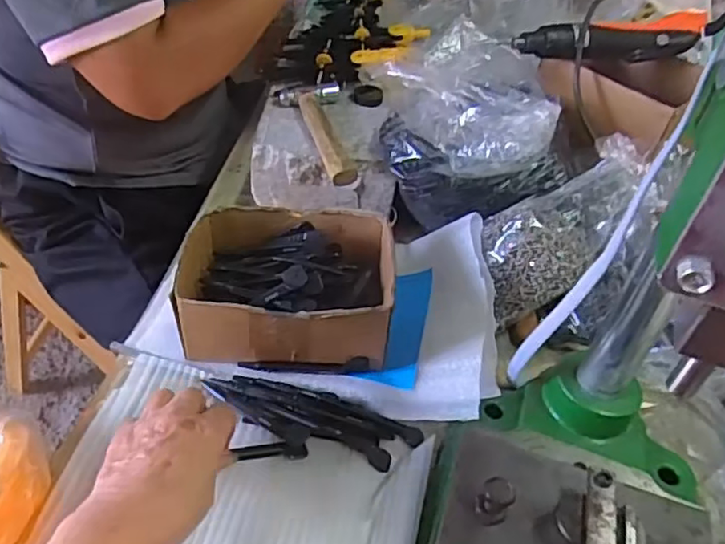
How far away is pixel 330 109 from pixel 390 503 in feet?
1.275

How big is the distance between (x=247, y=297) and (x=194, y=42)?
0.257 m

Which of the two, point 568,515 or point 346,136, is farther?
point 346,136

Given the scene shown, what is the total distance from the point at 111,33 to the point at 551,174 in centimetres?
42.1

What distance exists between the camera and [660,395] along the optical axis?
0.516m

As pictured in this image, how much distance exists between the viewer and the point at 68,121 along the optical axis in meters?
0.659

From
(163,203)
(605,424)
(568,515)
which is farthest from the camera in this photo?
(163,203)

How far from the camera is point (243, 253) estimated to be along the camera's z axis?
0.537m

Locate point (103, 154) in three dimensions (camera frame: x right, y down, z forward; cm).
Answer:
(-29.4, -13.4, 68.7)

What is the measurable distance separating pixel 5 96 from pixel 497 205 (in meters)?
0.533

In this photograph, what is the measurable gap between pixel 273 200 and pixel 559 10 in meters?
0.480

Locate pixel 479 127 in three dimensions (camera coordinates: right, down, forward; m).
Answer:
(0.097, -0.122, 0.532)

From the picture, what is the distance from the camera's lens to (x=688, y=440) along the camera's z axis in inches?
18.70

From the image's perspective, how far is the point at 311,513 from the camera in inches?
15.84

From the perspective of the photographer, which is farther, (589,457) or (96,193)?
(96,193)

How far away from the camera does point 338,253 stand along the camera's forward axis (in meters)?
0.530

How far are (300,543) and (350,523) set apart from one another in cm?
3.4

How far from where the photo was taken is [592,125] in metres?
0.608

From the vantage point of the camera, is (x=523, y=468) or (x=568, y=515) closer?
(x=568, y=515)

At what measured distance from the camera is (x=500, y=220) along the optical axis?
0.538 meters

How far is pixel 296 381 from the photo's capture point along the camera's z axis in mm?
467

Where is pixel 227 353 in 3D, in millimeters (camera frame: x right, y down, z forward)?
(-103, 62, 467)

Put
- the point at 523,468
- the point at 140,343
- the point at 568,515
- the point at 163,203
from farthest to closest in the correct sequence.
the point at 163,203 → the point at 140,343 → the point at 523,468 → the point at 568,515
